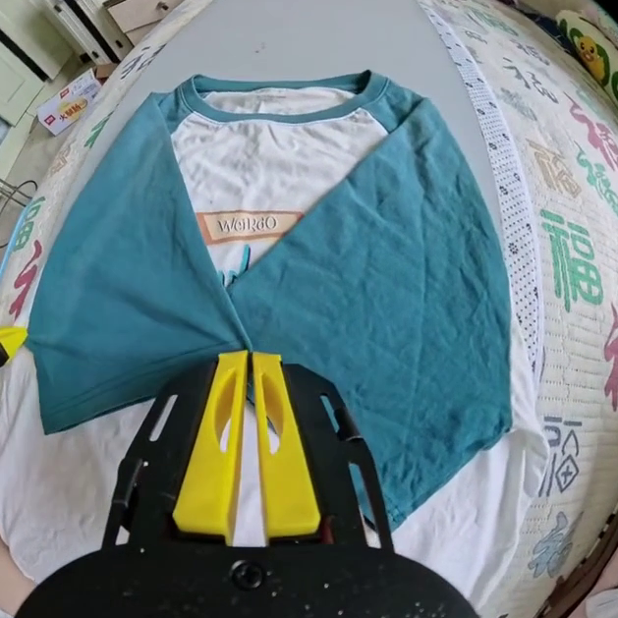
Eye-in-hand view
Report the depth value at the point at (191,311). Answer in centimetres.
23.0
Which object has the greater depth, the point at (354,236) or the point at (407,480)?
point at (354,236)
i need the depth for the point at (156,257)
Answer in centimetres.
24.6
